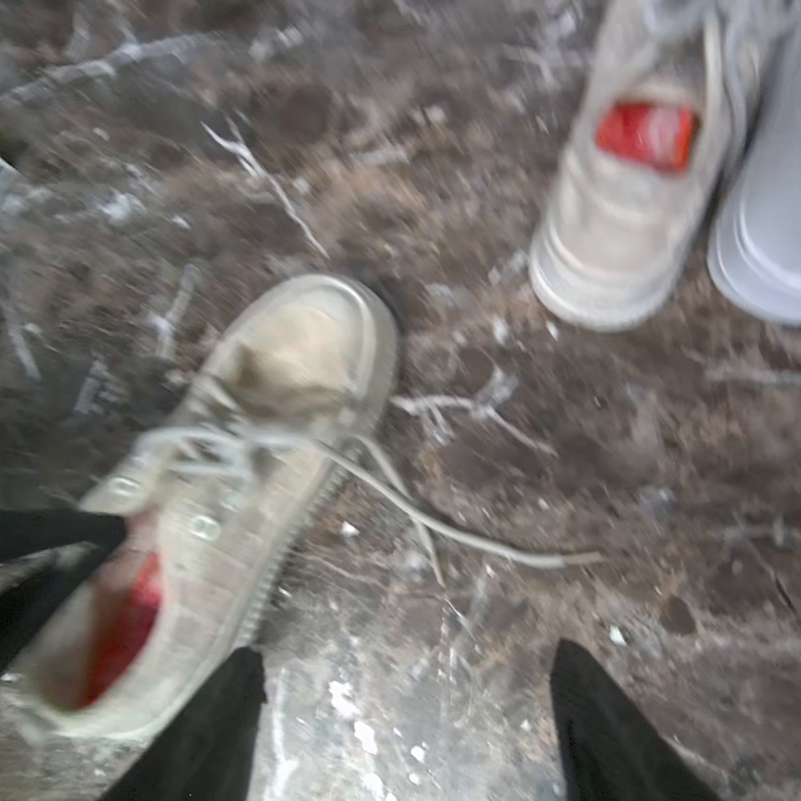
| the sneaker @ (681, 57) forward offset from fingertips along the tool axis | 18.8 centimetres |
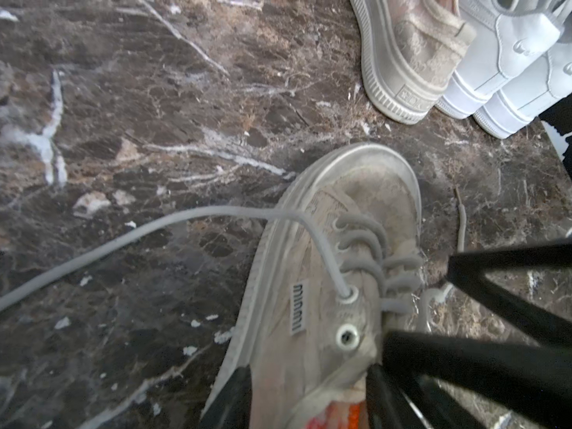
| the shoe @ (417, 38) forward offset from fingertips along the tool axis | 21.2 centimetres |
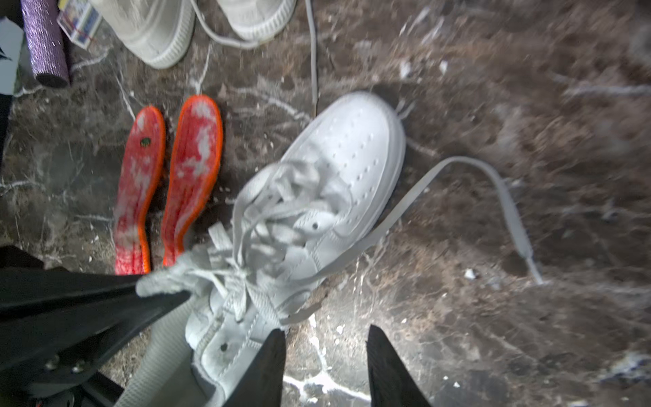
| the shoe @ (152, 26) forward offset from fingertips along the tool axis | 24.5 centimetres |
